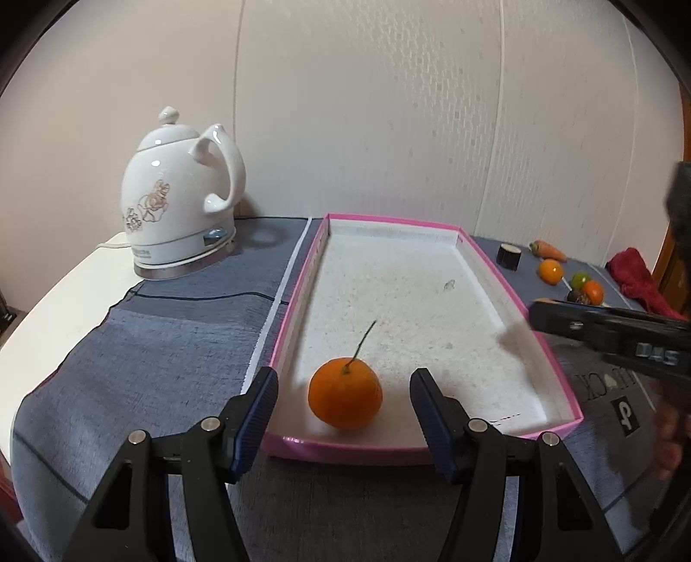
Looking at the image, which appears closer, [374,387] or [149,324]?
[374,387]

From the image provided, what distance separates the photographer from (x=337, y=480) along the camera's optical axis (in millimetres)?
111

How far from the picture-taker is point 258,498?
3.88 inches

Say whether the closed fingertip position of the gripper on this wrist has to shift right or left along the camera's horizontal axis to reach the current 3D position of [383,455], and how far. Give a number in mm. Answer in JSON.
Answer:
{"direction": "right", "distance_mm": 18}

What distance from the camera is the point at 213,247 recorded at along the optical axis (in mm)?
275

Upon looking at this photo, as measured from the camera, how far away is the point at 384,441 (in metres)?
0.130

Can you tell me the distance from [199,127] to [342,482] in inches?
18.33

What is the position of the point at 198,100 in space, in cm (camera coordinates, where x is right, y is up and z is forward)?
(-22.2, 30.8, 27.4)

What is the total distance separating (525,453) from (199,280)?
0.960 ft

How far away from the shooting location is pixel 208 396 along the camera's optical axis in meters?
0.144

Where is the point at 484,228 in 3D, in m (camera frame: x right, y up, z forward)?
(0.239, 0.124, 0.390)

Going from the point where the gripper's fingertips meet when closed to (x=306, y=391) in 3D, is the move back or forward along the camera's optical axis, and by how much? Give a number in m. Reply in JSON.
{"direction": "forward", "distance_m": 0.025}

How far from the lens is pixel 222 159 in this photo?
9.80 inches

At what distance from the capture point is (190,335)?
180 millimetres

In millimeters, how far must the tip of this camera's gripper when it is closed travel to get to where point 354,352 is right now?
54

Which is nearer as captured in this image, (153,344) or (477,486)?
(477,486)

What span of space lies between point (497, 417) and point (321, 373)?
0.117m

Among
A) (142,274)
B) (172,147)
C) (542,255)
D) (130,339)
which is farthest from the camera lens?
(542,255)

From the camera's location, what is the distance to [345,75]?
10.42 inches

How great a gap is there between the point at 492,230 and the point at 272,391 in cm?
43.4

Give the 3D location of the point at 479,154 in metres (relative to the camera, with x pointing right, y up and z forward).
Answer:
(0.207, 0.224, 0.318)

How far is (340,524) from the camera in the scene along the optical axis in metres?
0.092

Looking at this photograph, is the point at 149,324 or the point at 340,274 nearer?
the point at 149,324

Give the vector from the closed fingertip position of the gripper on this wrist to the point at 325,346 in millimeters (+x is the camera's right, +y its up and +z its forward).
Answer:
(-12, 3, 56)

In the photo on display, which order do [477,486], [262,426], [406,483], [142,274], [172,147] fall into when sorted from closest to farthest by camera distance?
[477,486] < [262,426] < [406,483] < [172,147] < [142,274]

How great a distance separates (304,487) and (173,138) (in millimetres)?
330

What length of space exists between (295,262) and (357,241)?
9.6cm
